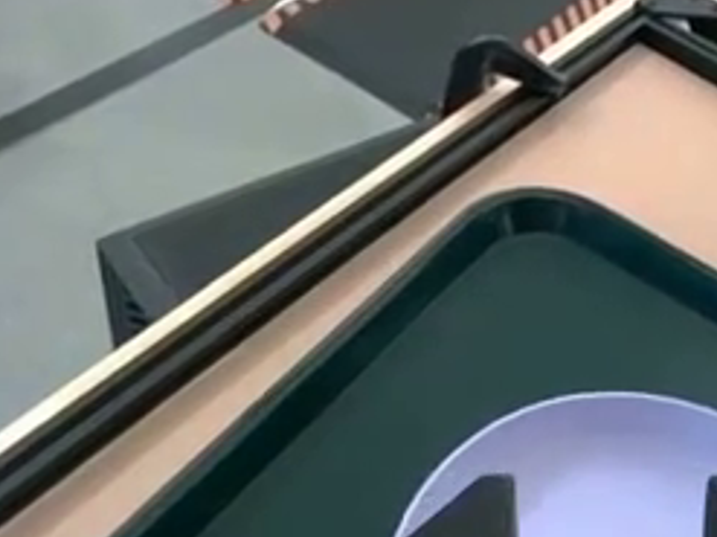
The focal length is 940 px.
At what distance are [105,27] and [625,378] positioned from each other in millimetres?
1828

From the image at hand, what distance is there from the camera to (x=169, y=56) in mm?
2081

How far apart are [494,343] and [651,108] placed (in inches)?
10.92

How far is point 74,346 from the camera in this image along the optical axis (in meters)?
1.549

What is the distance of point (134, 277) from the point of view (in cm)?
102.1

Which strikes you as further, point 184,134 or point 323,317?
point 184,134

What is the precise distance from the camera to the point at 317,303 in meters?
0.559

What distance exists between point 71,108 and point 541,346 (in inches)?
62.33

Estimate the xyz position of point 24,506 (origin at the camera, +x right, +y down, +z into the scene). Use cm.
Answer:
(-15.5, 11.4, 47.0)

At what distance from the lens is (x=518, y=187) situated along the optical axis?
60.2 centimetres

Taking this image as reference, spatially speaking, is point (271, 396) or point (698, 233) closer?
point (271, 396)

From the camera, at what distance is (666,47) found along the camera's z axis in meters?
0.746

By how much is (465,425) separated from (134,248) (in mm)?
625

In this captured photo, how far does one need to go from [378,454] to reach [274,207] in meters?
0.645

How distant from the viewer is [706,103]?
2.353 feet

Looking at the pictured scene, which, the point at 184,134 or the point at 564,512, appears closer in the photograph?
the point at 564,512

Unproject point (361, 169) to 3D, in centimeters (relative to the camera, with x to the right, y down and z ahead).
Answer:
(0.9, -11.7, 116.4)

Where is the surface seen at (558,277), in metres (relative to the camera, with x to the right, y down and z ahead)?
(0.126, 0.005, 0.580)

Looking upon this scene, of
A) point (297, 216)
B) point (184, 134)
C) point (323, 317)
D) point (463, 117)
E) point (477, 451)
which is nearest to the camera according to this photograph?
point (477, 451)

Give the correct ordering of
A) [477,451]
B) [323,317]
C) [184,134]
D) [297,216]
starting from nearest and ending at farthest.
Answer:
[477,451]
[323,317]
[297,216]
[184,134]

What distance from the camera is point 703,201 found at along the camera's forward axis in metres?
0.641

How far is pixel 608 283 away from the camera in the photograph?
579mm

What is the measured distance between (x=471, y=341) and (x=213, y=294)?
146 millimetres
